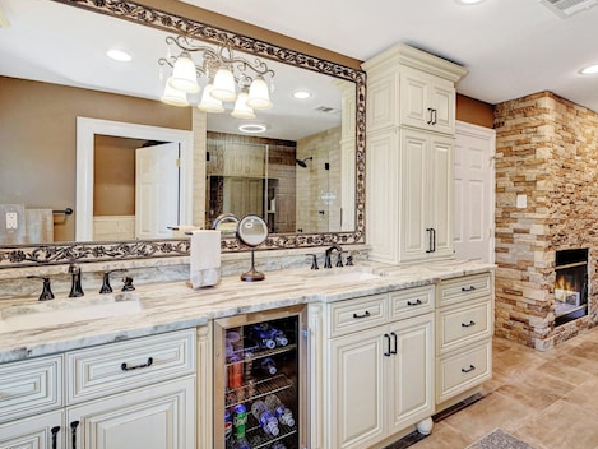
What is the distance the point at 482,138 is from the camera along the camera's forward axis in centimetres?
345

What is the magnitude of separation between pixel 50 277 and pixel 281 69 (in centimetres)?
175

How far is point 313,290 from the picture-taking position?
1687mm

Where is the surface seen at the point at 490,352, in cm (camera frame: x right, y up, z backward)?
(139, -92, -241)

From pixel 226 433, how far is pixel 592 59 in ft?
11.6

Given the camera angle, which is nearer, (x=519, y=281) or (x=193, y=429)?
(x=193, y=429)

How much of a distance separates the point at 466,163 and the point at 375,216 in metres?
1.46

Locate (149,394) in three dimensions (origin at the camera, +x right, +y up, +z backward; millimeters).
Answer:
(-543, -618, -1265)

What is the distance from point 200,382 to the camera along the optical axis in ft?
4.51

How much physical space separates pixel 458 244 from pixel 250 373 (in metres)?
2.46

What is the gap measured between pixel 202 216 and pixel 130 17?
1.12 m

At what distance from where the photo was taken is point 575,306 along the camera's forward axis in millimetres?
3698

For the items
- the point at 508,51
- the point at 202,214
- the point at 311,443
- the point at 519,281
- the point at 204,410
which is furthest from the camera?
the point at 519,281

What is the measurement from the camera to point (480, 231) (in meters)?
3.45

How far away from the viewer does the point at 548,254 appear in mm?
3228

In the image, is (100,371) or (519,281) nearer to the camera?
(100,371)

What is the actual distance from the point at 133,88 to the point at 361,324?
5.73 feet

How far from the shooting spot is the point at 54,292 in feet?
5.22

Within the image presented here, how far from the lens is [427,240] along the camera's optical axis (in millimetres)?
2512

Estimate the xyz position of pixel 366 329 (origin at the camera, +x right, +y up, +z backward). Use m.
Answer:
(0.35, -0.54, -1.75)

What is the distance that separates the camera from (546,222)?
3169 mm

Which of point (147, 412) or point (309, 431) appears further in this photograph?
point (309, 431)

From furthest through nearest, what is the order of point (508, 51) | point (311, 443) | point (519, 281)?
point (519, 281)
point (508, 51)
point (311, 443)
